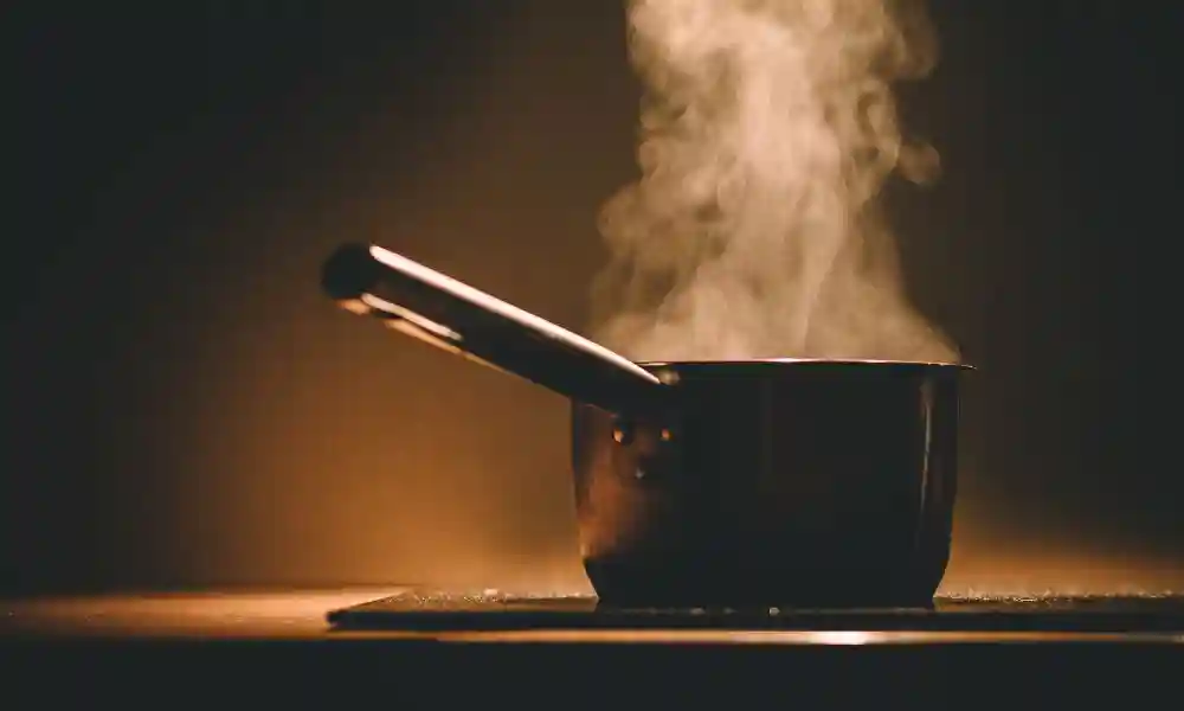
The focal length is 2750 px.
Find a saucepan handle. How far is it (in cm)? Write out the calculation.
Location: (488, 330)
Edges: (325, 262), (673, 404)
Apparent size = sqrt((673 - 325)^2 + (404 - 262)^2) = 376 px
True size: about 14.9 cm
Distance from the camera = focal length * true size / apparent size = 2750 * 14.9 / 376 = 109.0 cm
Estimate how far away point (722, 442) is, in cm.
113.9
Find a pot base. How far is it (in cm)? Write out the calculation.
Location: (750, 588)
Edges: (589, 578), (934, 593)
Apparent size = sqrt((934 - 589)^2 + (593 - 578)^2) = 345 px
True size: about 14.3 cm
Distance from the camera = focal length * true size / apparent size = 2750 * 14.3 / 345 = 114.0 cm
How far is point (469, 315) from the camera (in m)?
1.079
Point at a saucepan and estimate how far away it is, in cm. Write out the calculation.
Location: (715, 453)
Edges: (322, 282), (947, 548)
Apparent size = sqrt((947 - 322)^2 + (548 - 282)^2) = 679 px
True size: about 28.1 cm
Distance from the camera = focal length * true size / apparent size = 2750 * 28.1 / 679 = 113.8 cm
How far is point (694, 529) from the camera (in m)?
1.136
